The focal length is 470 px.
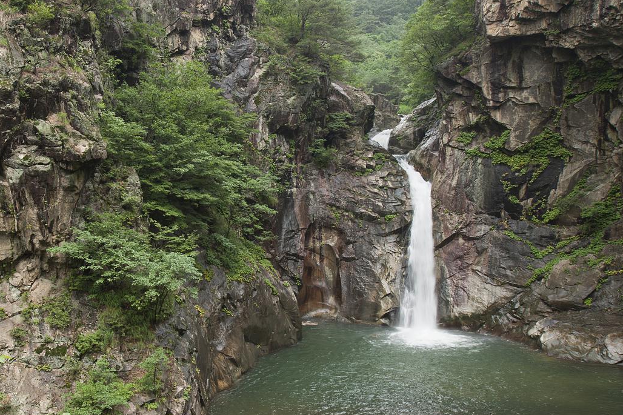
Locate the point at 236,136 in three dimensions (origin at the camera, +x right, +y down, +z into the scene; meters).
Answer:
(-3.13, -2.74, 18.86)

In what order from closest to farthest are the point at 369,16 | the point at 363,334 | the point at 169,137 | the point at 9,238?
the point at 9,238
the point at 169,137
the point at 363,334
the point at 369,16

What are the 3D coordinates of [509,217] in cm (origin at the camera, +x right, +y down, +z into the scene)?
(825, 65, 2258)

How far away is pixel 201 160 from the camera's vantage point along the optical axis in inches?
553

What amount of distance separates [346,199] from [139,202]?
1386 centimetres

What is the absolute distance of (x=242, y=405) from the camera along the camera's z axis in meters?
11.9

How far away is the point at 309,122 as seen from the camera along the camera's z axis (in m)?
25.2

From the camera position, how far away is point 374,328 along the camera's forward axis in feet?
70.9

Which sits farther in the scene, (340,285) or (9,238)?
(340,285)

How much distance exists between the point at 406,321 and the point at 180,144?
44.8 feet

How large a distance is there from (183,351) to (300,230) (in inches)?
509

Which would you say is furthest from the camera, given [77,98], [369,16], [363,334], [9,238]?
[369,16]

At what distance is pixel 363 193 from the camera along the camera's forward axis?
24783 millimetres

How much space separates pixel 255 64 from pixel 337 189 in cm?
729

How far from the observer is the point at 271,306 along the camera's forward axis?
673 inches

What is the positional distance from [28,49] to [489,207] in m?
19.3

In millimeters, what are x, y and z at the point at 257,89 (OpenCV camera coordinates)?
(-2693, -5281, 22248)

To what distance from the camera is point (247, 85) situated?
72.5 ft

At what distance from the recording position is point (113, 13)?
1569 cm

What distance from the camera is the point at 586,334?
17.6 m

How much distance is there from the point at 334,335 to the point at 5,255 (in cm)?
1347

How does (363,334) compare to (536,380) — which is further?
(363,334)
